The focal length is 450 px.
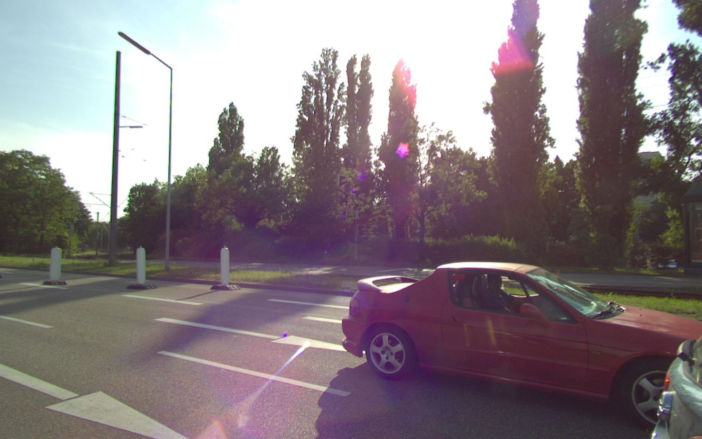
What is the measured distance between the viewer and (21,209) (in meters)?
51.6

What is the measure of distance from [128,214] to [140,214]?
9983 mm

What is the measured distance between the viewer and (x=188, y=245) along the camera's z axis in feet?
159

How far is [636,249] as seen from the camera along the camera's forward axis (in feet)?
136

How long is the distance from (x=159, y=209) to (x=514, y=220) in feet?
135

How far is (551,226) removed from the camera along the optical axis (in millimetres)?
60699

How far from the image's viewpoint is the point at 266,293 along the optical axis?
12801mm

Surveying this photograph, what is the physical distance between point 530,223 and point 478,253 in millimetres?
15909

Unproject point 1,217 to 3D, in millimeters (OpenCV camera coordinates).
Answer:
(-45459, -236, 55928)

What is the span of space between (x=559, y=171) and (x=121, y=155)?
59.1 m

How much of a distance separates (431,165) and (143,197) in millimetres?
52991

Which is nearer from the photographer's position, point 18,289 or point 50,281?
point 18,289

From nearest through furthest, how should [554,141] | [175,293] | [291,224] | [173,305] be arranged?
[173,305], [175,293], [554,141], [291,224]

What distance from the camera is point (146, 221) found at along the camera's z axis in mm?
58895

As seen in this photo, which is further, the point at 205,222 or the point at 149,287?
the point at 205,222

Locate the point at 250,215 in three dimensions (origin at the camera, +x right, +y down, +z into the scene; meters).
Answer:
(-10.91, -0.37, 47.80)

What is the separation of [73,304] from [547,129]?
46.1 metres

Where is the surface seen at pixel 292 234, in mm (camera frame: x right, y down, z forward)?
(-7217, 1759, 54546)

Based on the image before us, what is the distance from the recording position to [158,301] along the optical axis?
10797 mm

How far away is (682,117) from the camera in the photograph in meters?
31.4

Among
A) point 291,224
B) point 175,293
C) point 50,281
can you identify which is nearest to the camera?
point 175,293

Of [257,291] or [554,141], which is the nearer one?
[257,291]

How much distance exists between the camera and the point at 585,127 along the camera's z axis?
40.4 meters
